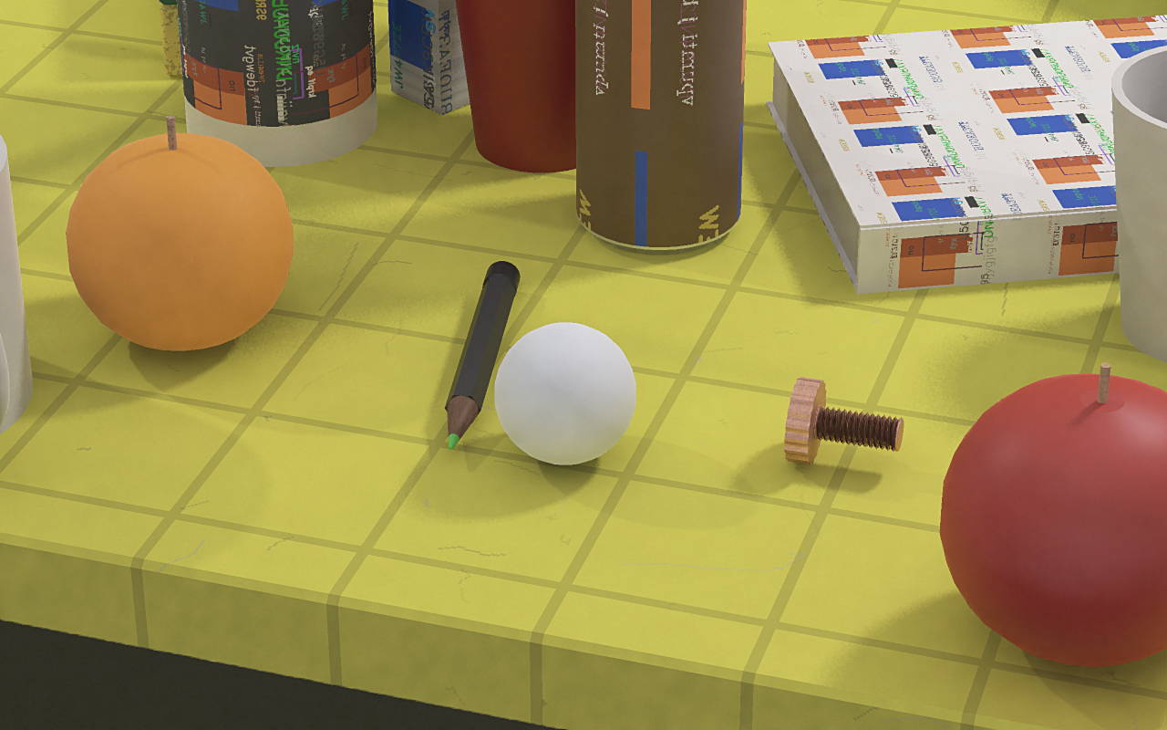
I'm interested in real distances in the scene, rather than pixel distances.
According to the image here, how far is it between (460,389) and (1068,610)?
0.688 ft

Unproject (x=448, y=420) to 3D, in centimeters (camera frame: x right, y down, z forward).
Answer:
(-3.9, 1.6, 85.5)

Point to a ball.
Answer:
(565, 393)

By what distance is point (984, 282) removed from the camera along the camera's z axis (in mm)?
935

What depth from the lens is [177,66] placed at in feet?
3.485

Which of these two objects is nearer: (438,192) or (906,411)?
(906,411)

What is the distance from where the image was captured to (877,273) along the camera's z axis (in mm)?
928

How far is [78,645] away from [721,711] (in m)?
1.116

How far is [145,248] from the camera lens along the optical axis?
0.863 metres

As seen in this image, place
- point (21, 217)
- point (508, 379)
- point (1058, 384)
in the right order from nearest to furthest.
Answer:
point (1058, 384) < point (508, 379) < point (21, 217)

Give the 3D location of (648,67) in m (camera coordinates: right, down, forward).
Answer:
(0.020, -0.091, 0.915)

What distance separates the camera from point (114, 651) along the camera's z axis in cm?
182.2

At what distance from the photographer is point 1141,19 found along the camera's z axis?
1.050 meters

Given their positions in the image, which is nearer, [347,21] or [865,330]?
[865,330]

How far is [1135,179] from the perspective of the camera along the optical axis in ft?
2.849

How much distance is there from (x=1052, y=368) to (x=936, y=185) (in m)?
0.081

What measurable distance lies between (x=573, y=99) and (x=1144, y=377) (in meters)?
0.217

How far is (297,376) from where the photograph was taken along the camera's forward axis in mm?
889
